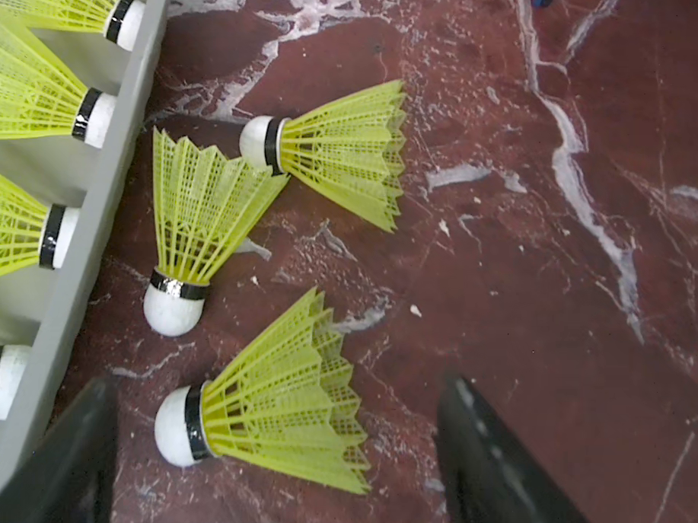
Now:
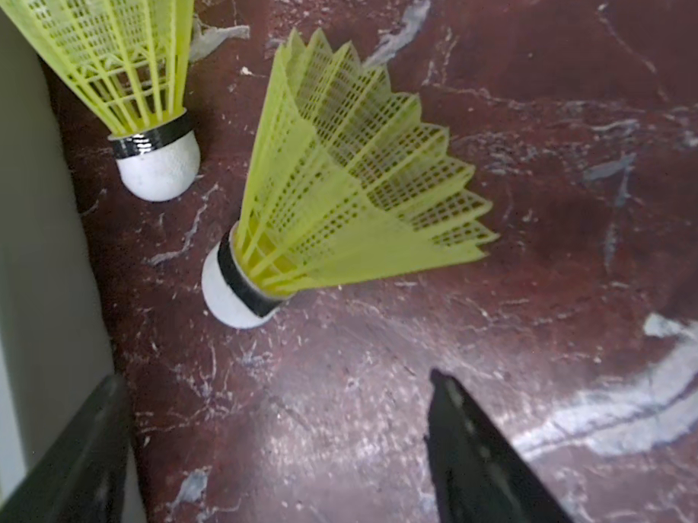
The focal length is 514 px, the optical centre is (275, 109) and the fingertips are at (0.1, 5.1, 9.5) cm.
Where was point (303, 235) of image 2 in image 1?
[269, 417]
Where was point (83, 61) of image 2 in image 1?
[186, 221]
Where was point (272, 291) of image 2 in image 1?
[211, 445]
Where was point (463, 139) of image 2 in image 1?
[367, 413]
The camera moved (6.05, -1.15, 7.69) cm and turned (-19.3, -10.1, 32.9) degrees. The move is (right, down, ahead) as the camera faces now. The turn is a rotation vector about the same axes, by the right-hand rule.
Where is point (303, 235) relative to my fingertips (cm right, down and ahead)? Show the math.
In image 1: (269, 417)
Lens distortion: small, but non-square pixels can throw off triangulation
Depth by eye ≈ 11.7 cm
Right of the camera ≈ 0.7 cm
Down from the camera ≈ 2.7 cm
From the fingertips = (right, down, depth) - fingertips = (0.7, 2.7, 11.7) - (0.1, 5.1, 9.5) = (0.6, -2.4, 2.2) cm
If I closed now, would that point be between the fingertips? no
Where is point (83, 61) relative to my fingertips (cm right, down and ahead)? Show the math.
In image 1: (186, 221)
Lens distortion: small
Without the rotation = (186, 221) rotated by (19.3, 10.1, -32.9) degrees = (299, 59)
Shift in x = 299 - 83 = 216 px
Pixels from centre = 299 - 275 = 24 px
Depth = (focal length * move right - pixels from centre * move ahead) / shift = (514 * 6.05 - 24 * 7.69) / 216 = (3109.7 - 184.56) / 216 = 2925.14 / 216 = 13.5 cm
Right of the camera = (x - centre x) * depth / focal length = (83 - 275) * 13.5 / 514 = -5.0 cm
Down from the camera = (y - centre y) * depth / focal length = (61 - 109) * 13.5 / 514 = -1.3 cm
From the fingertips = (right, down, depth) - fingertips = (-5.0, -1.3, 13.5) - (0.1, 5.1, 9.5) = (-5.1, -6.4, 4.0) cm
If I closed now, would that point be between the fingertips? no
